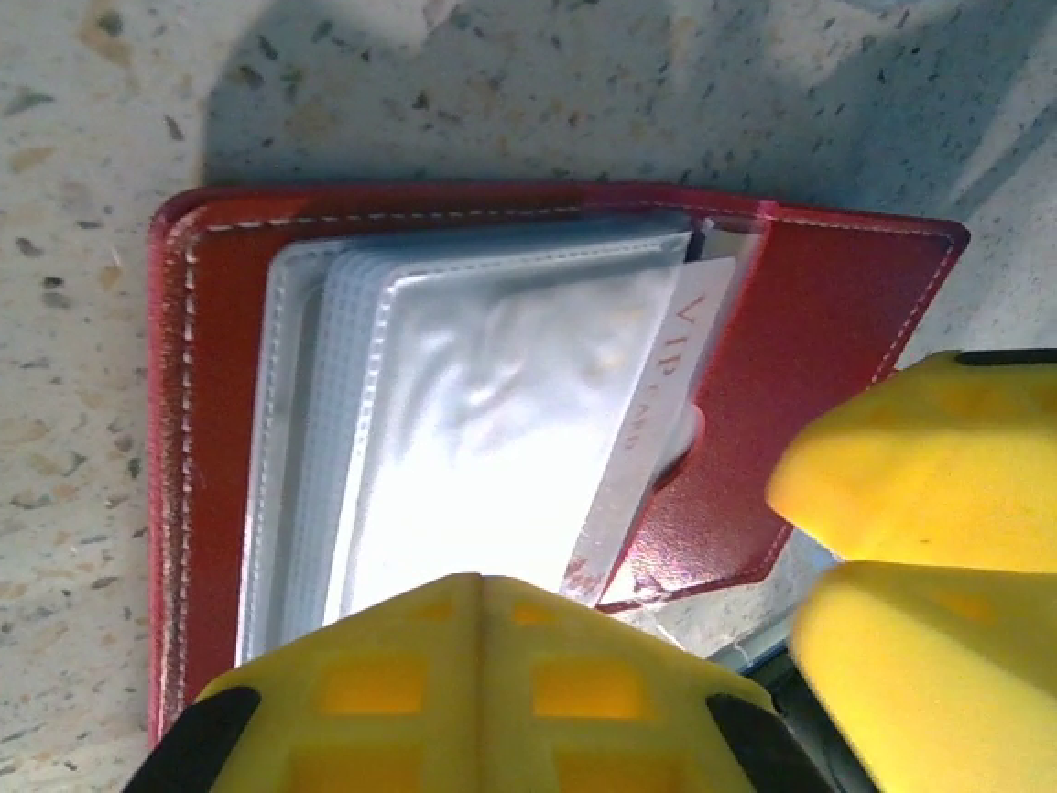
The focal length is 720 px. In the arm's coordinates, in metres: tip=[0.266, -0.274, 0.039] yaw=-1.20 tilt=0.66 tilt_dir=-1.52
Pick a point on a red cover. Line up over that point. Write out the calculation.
Red cover: pixel (834, 293)
Spot straight below the gripper: (417, 536)
Offset right in the picture ~ 0.104 m
Offset up in the picture ~ 0.000 m
Picture right, in the arm's axes = (cos(yaw), sin(yaw)) = (cos(-1.20), sin(-1.20)) = (0.362, -0.932)
Picture up, in the arm's axes = (-sin(yaw), cos(yaw)) = (0.932, 0.362)
Move = offset right * picture right + offset up * picture up = 0.104 * (0.362, -0.932) + 0.000 * (0.932, 0.362) = (0.038, -0.097) m
New position = tip + move = (0.266, -0.274) + (0.038, -0.097) = (0.304, -0.371) m
Length of the move = sqrt(0.038**2 + (-0.097)**2) = 0.104 m
Lined up already (within 0.02 m)? 0.104 >= 0.02, so no
